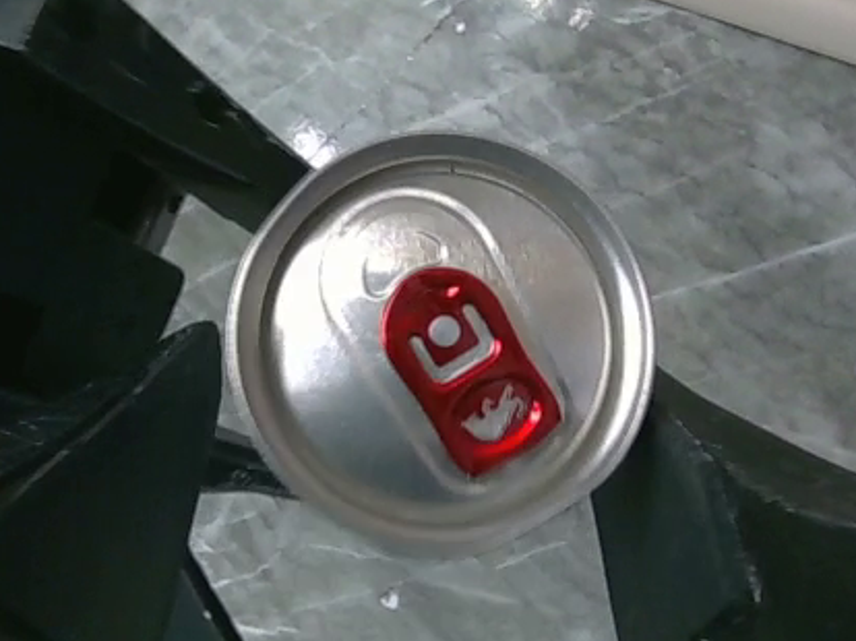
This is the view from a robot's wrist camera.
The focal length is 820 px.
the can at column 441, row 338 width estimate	2 in
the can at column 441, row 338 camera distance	4 in
